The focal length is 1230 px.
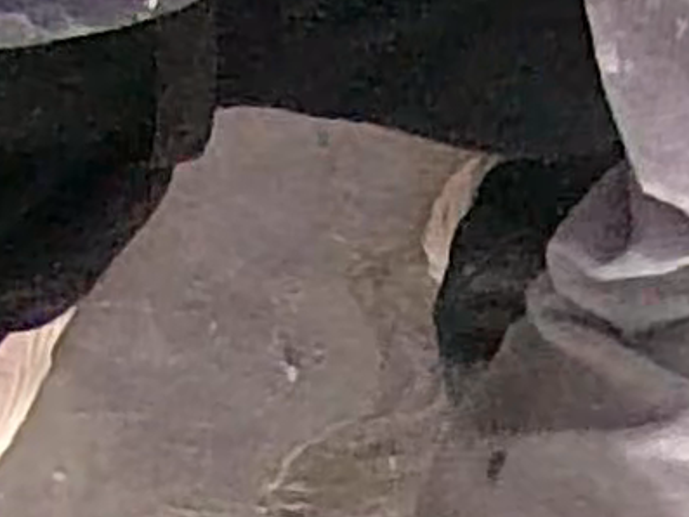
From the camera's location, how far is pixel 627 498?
9.84 inches

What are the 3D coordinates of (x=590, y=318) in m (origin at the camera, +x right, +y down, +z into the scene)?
(0.054, 0.014, 0.286)

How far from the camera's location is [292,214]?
0.70 m

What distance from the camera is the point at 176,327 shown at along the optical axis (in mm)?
668

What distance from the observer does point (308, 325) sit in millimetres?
676

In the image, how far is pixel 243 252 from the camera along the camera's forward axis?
2.266 feet

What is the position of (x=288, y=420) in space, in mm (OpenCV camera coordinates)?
(-30, 87, 651)

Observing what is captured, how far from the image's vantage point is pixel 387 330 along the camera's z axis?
674 mm

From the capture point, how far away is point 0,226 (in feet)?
1.56

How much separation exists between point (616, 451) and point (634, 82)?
73 mm

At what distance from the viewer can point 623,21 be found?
262 mm

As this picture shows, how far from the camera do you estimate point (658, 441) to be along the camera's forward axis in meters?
0.25

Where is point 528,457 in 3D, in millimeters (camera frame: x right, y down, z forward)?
(39, 43, 269)
